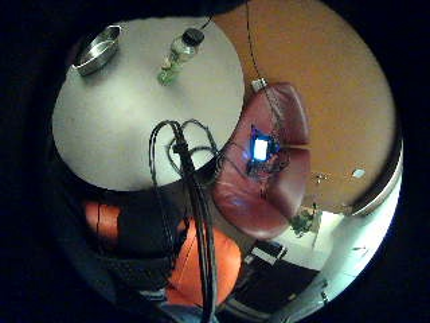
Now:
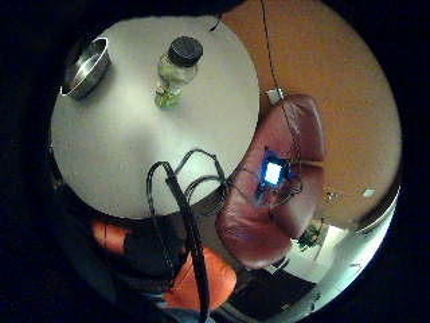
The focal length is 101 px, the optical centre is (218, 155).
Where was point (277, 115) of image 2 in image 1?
[261, 99]
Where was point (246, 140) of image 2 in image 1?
[233, 119]
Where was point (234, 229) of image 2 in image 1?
[230, 198]
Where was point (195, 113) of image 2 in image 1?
[189, 92]
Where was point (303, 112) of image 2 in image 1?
[284, 97]
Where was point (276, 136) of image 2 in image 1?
[261, 117]
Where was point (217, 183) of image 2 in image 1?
[210, 155]
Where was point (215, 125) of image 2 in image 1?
[207, 103]
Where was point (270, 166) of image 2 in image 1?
[258, 142]
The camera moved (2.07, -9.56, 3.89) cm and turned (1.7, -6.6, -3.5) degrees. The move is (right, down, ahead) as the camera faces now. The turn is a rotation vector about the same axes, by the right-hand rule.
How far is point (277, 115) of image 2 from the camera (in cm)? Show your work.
Same point in image 1: (261, 99)
Lens distortion: too large to triangulate
Depth by eye ≈ 51.3 cm
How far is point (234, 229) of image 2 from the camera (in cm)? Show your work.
Same point in image 1: (230, 198)
Lens distortion: too large to triangulate
Depth by eye ≈ 36.1 cm
